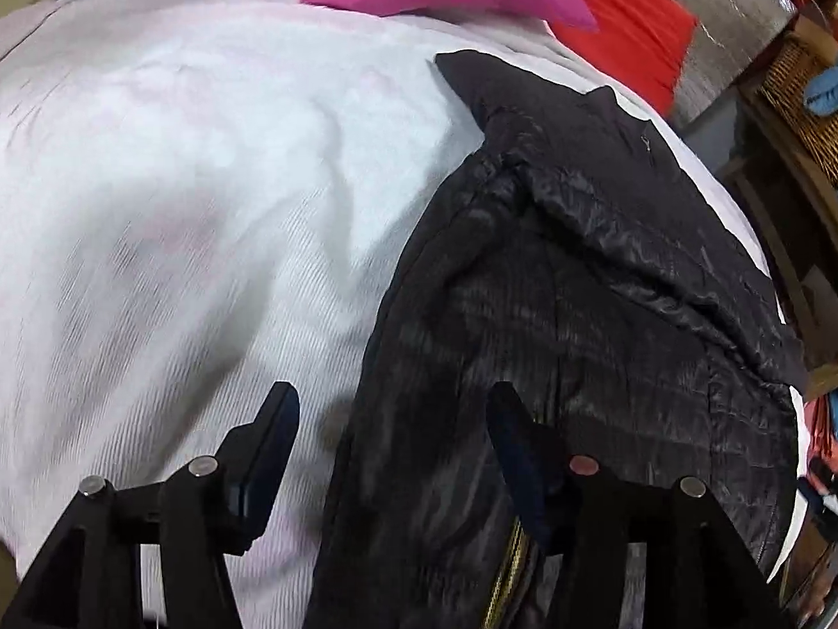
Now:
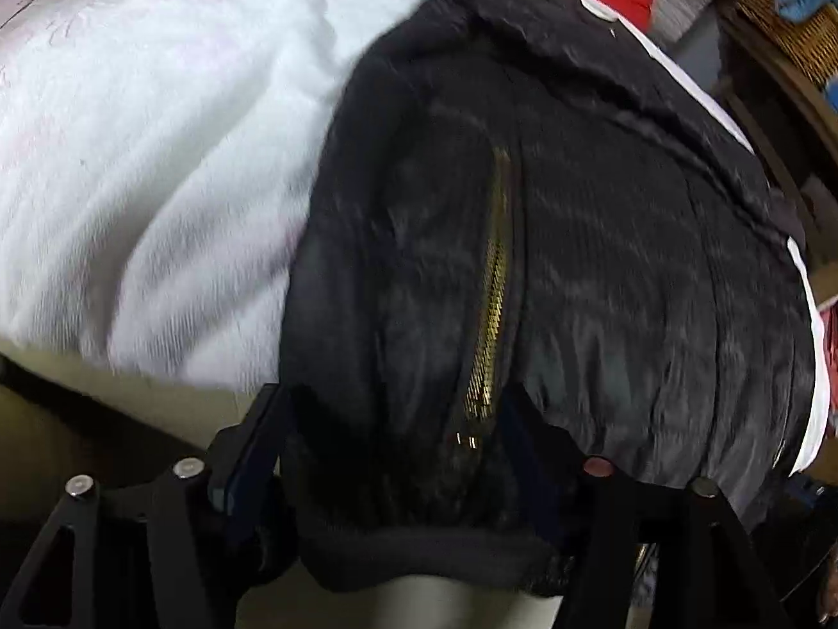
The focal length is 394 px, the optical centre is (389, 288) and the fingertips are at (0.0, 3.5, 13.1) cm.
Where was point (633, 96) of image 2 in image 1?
[679, 289]
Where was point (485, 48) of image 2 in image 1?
[531, 225]
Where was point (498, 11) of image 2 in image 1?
[552, 189]
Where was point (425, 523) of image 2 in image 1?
out of view
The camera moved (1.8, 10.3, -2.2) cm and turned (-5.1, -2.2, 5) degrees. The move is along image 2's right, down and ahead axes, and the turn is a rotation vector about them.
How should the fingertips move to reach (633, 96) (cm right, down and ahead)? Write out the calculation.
In image 1: (679, 289)
Lens distortion: too large to triangulate
Depth ~ 21.9 cm
Right of the camera ~ 17.7 cm
Down from the camera ~ -13.8 cm
From the fingertips = (right, down, depth) - fingertips = (17.7, -13.8, 21.9) - (0.0, 3.5, 13.1) = (17.7, -17.3, 8.8) cm
If I closed now, would that point be between the fingertips? no
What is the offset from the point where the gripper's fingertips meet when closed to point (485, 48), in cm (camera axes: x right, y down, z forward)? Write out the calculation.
In image 1: (531, 225)
Lens distortion: too large to triangulate
Depth ~ 21.4 cm
Right of the camera ~ 6.2 cm
Down from the camera ~ -15.4 cm
From the fingertips = (right, down, depth) - fingertips = (6.2, -15.4, 21.4) - (0.0, 3.5, 13.1) = (6.2, -18.9, 8.3) cm
If I closed now, would that point be between the fingertips? no
